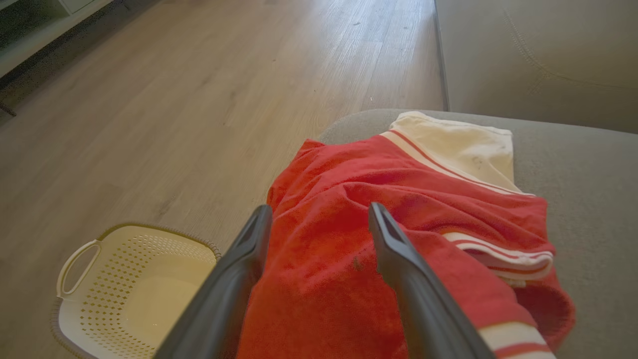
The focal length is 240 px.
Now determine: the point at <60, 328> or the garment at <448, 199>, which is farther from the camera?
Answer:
The point at <60, 328>.
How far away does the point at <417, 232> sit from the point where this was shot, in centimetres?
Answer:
12.5 cm.
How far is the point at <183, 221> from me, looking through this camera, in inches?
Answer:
25.9 in.
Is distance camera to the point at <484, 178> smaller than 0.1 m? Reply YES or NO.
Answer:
NO.
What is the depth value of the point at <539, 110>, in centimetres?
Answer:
38.1 cm.
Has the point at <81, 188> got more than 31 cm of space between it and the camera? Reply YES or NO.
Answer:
YES.
